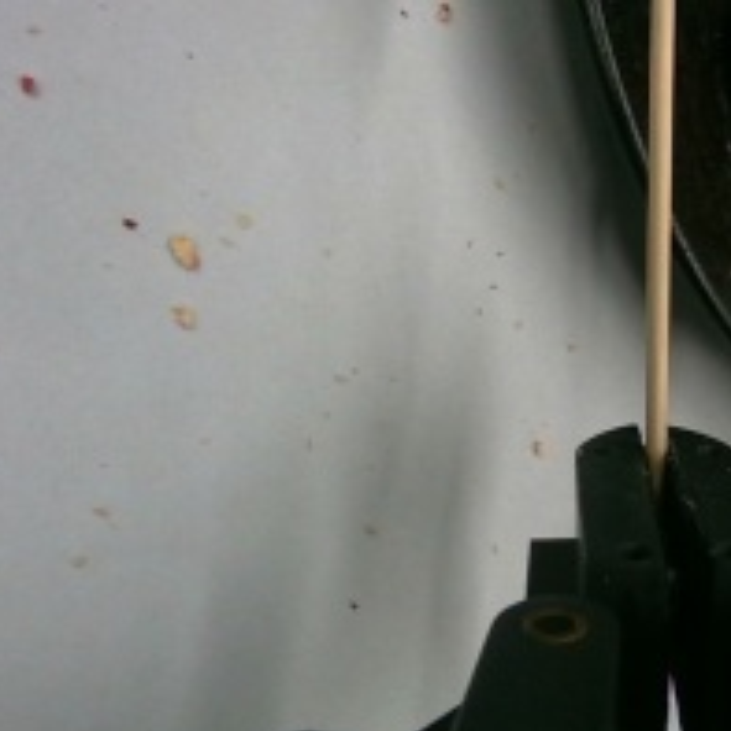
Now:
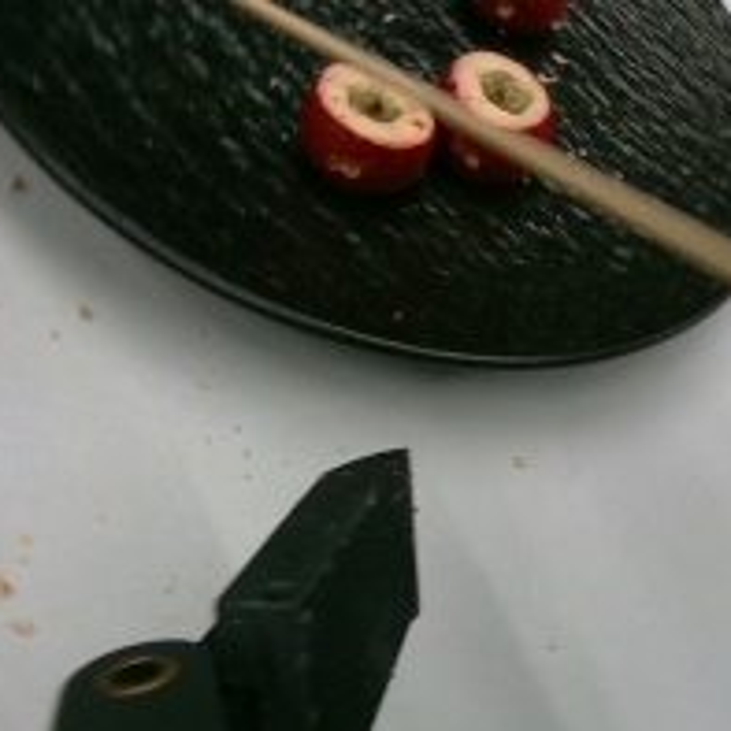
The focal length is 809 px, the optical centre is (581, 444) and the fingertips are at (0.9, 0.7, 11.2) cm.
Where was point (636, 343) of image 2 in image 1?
out of view
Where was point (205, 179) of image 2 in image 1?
out of view
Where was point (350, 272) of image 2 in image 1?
[715, 187]
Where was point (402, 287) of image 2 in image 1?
out of view
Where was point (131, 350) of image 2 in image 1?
[463, 93]
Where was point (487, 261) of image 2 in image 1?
out of view
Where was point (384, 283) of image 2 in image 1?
out of view
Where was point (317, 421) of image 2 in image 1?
[569, 299]
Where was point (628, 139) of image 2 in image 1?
out of view
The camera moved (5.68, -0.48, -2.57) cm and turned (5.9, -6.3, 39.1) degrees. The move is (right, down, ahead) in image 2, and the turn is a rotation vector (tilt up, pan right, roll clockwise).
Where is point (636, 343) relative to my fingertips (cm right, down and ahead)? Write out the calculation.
Match in image 1: out of view, so can't triangulate
Depth: about 18.2 cm
Right of the camera = (x - centre x) * depth / focal length = (636 - 581) * 18.2 / 809 = 1.2 cm
Down from the camera = (y - centre y) * depth / focal length = (343 - 444) * 18.2 / 809 = -2.3 cm
Offset = (right, down, depth) - fingertips = (1.2, -2.3, 18.2) - (0.9, 0.7, 11.2) = (0.3, -3.0, 7.0) cm
Is that point where the fingertips would close? no
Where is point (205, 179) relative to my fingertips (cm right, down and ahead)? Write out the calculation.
Match in image 1: out of view, so can't triangulate
Depth: about 16.4 cm
Right of the camera = (x - centre x) * depth / focal length = (205 - 581) * 16.4 / 809 = -7.6 cm
Down from the camera = (y - centre y) * depth / focal length = (179 - 444) * 16.4 / 809 = -5.4 cm
Offset = (right, down, depth) - fingertips = (-7.6, -5.4, 16.4) - (0.9, 0.7, 11.2) = (-8.5, -6.1, 5.2) cm
Is that point where the fingertips would close? no
